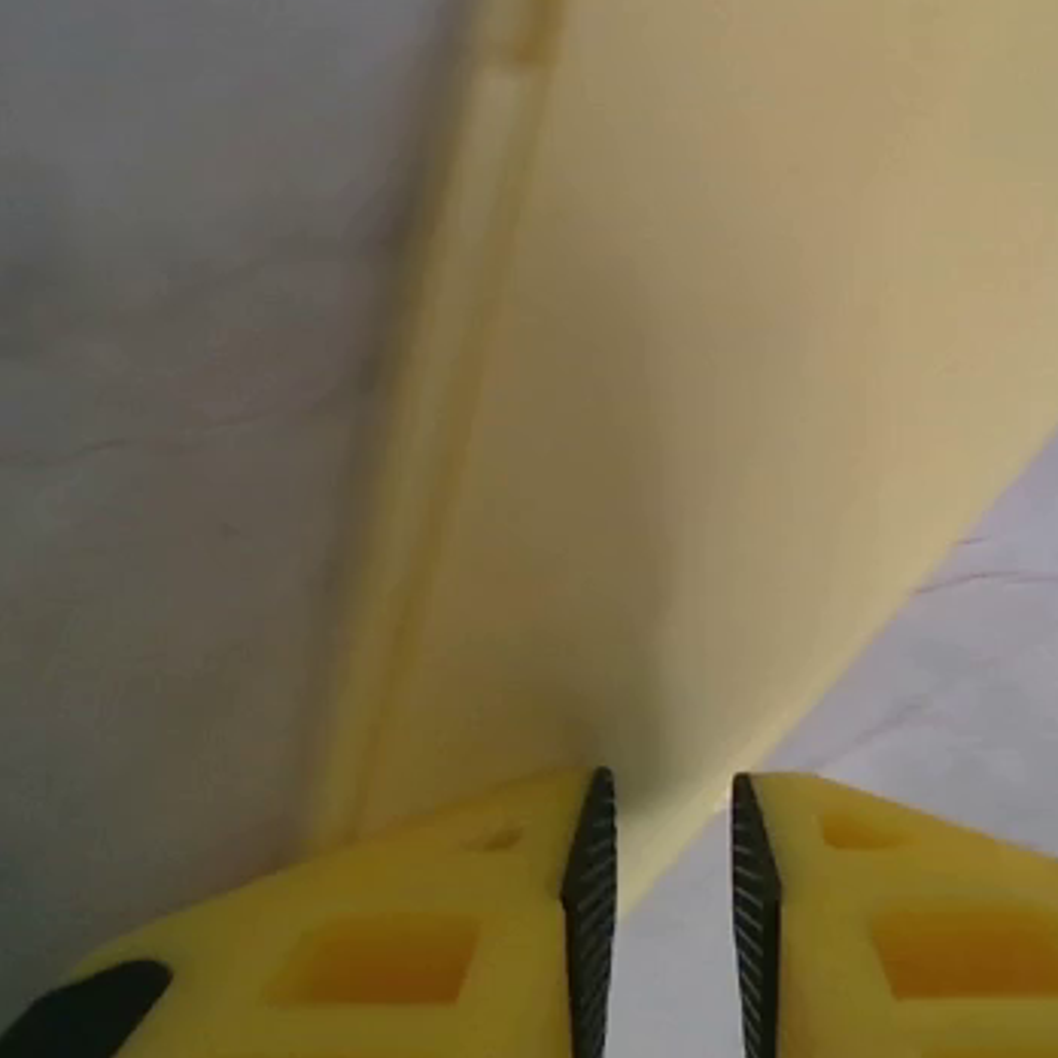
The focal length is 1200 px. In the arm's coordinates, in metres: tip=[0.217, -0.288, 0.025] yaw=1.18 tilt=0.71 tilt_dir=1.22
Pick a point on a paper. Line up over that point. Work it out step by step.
Paper: at (922, 196)
Going straight down, the gripper lands at: (627, 795)
Offset right in the image ≈ 0.029 m
Offset up in the image ≈ 0.044 m
Image right, in the arm's axes = (cos(yaw), sin(yaw)) = (cos(1.18), sin(1.18)) = (0.381, 0.925)
Image up, in the arm's axes = (-sin(yaw), cos(yaw)) = (-0.925, 0.381)
Move = offset right · image right + offset up · image up = 0.029 · (0.381, 0.925) + 0.044 · (-0.925, 0.381) = (-0.030, 0.044) m
New position = tip + move = (0.217, -0.288) + (-0.030, 0.044) = (0.187, -0.244) m
Length of the move = √((-0.030)² + 0.044²) = 0.053 m
Lined up to begin with (within 0.02 m)? 0.053 ≥ 0.02, so no
